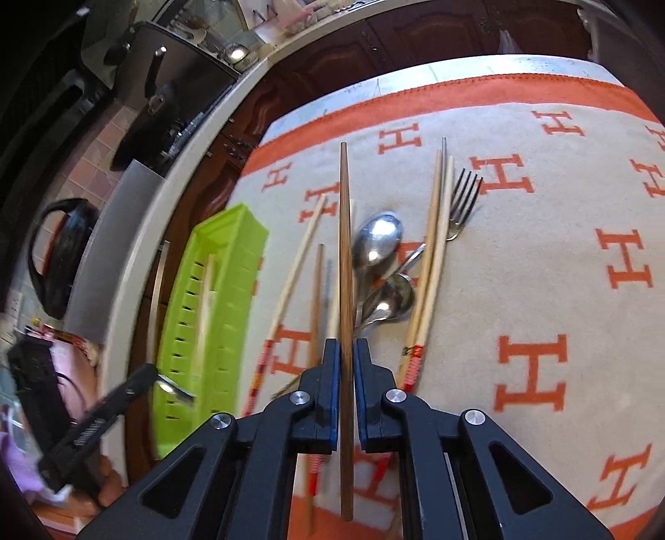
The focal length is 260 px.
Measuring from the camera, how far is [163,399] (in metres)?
0.228

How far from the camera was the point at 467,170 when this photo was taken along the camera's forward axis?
179 millimetres

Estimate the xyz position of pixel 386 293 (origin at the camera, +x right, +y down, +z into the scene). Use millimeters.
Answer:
(28, 6, 167)

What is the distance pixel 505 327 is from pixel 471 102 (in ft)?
0.798

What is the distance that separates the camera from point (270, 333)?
216 millimetres

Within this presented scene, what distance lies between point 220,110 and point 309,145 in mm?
363

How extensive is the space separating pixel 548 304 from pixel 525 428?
7.5cm

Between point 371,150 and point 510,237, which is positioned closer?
point 510,237

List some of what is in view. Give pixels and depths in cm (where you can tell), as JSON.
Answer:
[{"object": "fork", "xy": [464, 195], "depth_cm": 17.3}, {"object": "dark wooden chopstick", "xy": [344, 232]}, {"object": "orange-and-beige cloth", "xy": [540, 257], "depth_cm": 13.0}]

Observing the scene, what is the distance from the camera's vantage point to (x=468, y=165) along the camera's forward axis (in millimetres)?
180

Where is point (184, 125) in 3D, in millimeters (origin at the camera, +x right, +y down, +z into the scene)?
(-498, -500, 560)

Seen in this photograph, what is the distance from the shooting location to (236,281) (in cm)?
23.2

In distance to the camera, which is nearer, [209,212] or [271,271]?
[271,271]

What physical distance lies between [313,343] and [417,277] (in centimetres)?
9.1

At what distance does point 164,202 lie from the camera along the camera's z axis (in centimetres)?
36.1

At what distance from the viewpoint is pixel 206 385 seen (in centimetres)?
18.6

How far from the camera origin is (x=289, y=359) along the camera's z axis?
0.659 ft
